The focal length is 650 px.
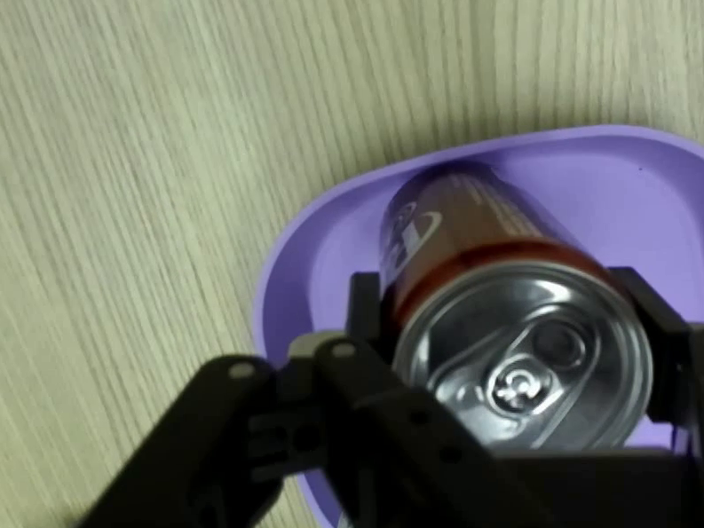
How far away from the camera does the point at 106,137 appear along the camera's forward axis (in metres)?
0.248

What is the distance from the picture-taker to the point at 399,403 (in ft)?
0.330

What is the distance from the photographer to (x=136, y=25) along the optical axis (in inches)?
9.13

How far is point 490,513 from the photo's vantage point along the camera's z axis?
76 mm

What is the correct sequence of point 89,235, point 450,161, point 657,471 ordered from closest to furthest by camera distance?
point 657,471 → point 450,161 → point 89,235

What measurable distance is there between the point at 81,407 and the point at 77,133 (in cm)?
12.2

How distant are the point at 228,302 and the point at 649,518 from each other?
202mm

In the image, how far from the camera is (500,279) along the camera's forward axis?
0.134 m

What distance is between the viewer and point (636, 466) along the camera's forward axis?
95mm

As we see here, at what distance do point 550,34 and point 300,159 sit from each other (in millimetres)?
98

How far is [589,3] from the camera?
21.1cm

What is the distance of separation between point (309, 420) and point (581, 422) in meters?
0.061

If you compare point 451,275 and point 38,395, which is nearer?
point 451,275

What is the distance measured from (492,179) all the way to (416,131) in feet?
0.143

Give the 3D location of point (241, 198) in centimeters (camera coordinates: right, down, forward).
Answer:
(-4.2, -2.5, 25.0)

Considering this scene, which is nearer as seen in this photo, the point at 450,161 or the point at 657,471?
the point at 657,471

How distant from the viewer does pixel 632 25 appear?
21.3 cm

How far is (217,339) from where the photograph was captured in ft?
0.894

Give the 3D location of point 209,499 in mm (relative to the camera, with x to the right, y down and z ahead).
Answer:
(-20, 33, 92)

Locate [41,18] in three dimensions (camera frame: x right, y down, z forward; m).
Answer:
(-0.111, -0.088, 0.235)

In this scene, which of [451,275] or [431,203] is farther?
[431,203]

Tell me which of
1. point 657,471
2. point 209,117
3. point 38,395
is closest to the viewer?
point 657,471

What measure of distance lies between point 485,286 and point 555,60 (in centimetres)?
12.1
